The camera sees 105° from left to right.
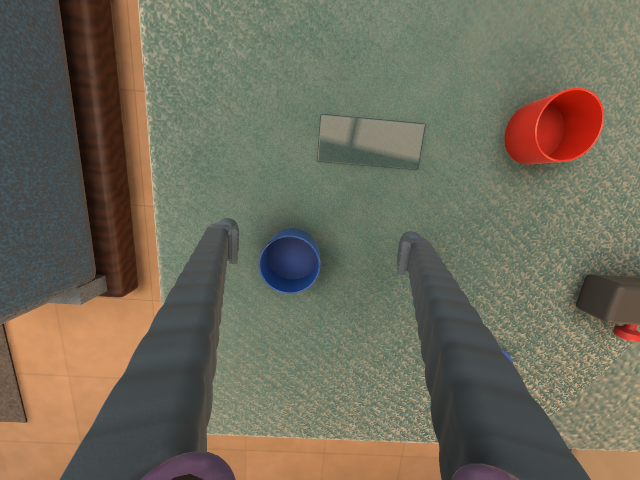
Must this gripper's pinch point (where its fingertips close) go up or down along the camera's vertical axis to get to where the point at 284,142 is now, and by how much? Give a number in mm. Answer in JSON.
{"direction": "up", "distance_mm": 135}

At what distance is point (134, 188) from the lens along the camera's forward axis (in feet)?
3.454

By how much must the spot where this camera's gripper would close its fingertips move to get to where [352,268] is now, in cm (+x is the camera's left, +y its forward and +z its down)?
(-5.0, 7.0, 3.9)

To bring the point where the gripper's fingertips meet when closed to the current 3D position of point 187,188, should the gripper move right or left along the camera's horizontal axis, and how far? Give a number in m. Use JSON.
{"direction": "left", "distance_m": 0.182}

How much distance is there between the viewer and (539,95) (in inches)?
12.72

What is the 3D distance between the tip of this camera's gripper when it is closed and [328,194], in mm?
82

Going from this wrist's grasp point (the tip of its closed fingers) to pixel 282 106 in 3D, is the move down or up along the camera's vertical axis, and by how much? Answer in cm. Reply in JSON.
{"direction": "up", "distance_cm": 17.7}

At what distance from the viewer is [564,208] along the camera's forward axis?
35.9cm

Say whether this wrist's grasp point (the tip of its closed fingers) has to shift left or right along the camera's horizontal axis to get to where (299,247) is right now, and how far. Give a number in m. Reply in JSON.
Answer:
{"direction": "left", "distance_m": 0.029}

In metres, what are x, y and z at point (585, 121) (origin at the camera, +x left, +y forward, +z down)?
(-0.327, 0.304, -0.146)

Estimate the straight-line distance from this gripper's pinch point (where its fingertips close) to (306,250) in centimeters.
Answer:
6.3

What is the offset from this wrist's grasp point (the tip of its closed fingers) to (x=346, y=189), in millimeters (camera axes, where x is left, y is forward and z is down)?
(-38, 43, -75)

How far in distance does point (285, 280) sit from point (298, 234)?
8.1cm

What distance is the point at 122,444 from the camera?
49 millimetres

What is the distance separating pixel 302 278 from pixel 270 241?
0.087 m

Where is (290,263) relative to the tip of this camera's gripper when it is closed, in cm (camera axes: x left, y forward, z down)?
(4.3, 6.3, 3.0)

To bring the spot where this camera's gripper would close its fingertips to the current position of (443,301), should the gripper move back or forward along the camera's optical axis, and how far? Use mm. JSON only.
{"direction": "back", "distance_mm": 175}

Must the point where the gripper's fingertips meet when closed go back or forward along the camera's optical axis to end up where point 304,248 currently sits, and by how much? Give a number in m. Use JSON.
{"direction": "forward", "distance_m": 0.058}

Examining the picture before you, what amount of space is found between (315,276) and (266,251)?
83 millimetres

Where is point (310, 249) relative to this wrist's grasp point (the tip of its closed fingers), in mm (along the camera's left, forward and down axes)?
(13, 59, 9)
